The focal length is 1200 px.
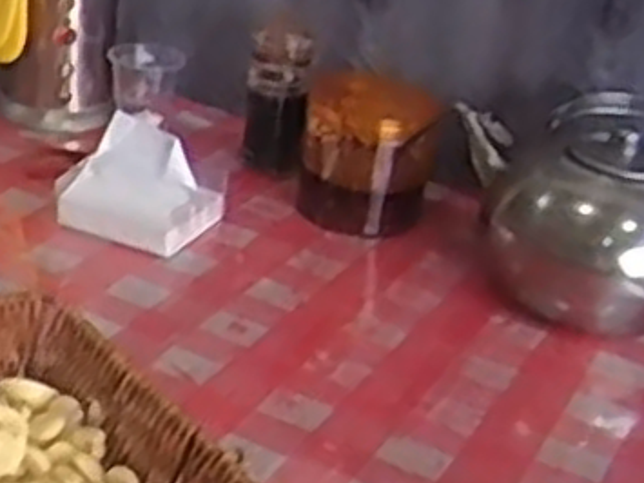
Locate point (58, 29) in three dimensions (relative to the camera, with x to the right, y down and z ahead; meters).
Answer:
(-0.226, -0.181, 1.021)

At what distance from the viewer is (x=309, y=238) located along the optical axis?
3.073 feet

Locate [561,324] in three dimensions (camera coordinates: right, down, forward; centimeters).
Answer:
(16.8, 5.8, 85.3)

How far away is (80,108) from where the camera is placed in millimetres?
1055

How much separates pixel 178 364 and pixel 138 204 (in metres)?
0.17

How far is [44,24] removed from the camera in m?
1.02

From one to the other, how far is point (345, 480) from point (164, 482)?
0.14 m

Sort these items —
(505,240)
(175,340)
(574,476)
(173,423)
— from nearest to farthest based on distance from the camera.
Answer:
1. (173,423)
2. (574,476)
3. (175,340)
4. (505,240)

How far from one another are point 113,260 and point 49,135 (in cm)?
25.1

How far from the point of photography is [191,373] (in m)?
0.73

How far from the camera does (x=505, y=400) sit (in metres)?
0.76

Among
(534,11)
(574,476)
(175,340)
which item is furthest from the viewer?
(534,11)

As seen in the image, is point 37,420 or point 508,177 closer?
point 37,420

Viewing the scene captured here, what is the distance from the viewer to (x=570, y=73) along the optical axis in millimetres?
983

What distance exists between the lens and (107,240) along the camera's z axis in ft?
2.83

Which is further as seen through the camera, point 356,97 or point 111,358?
point 356,97

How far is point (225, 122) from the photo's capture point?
1.11 m

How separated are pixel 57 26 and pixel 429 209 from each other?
0.35 meters

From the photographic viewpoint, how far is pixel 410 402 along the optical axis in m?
0.74

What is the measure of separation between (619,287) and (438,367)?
0.481 feet

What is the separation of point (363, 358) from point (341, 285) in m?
0.10

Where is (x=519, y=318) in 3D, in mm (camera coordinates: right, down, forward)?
(140, 55, 860)

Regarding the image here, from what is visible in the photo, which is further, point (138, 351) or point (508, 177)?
point (508, 177)
